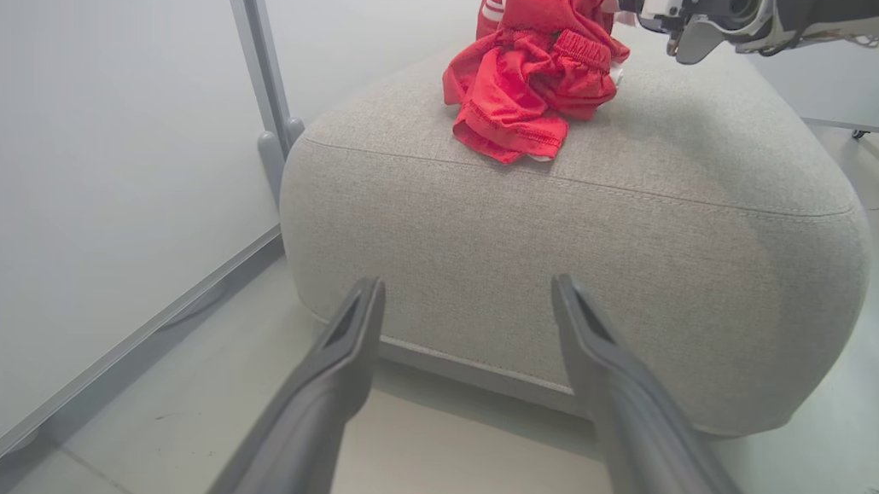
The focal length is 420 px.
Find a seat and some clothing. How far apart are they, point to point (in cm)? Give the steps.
Seat: at (570, 231), depth ≈ 34.3 cm
Clothing: at (526, 77), depth ≈ 34.4 cm
Gap across the image ≈ 13.3 cm
Depth gap = 34.4 - 34.3 = 0.1 cm
Total distance = sqrt(gap across the image^2 + depth gap^2) = sqrt(13.3^2 + 0.1^2) = 13.3 cm
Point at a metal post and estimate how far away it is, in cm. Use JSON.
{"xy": [257, 43], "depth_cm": 65.2}
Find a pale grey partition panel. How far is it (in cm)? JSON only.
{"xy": [57, 189], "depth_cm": 43.0}
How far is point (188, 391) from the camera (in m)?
0.57
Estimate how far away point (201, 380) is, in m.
0.58
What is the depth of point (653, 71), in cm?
47.7
